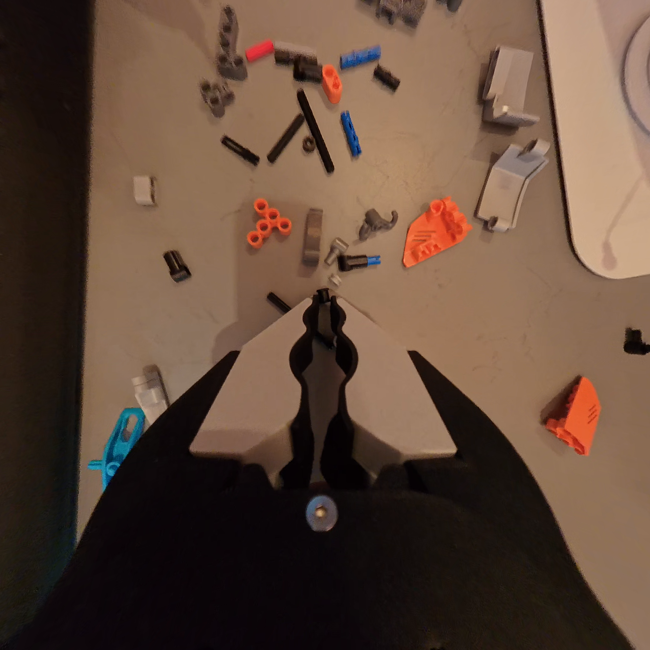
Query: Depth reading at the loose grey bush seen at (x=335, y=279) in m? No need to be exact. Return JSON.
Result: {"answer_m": 0.15}
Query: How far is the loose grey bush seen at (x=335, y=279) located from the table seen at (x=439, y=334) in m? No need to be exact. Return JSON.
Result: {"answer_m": 0.07}
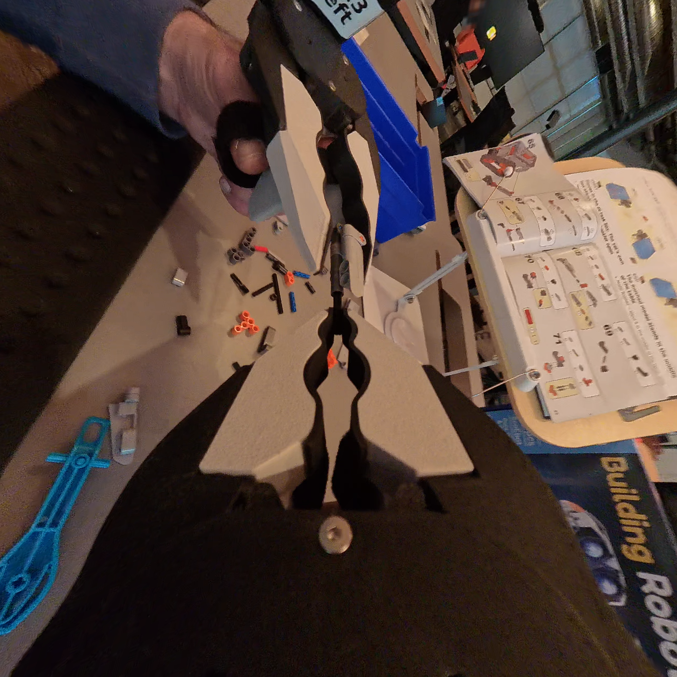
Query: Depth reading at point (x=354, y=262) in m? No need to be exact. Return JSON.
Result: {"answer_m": 0.14}
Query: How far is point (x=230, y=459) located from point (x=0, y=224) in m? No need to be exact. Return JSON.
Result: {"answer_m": 0.21}
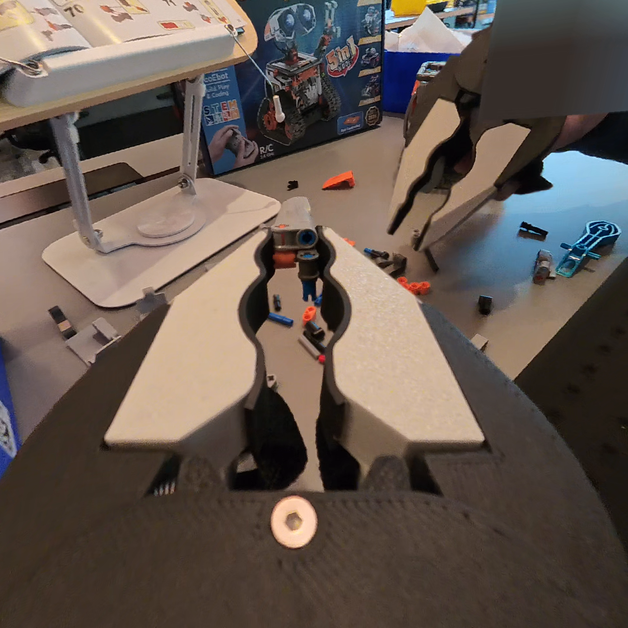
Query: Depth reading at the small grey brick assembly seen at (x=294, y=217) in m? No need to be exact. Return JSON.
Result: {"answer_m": 0.13}
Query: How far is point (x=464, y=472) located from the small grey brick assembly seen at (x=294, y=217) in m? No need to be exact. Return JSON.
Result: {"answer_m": 0.09}
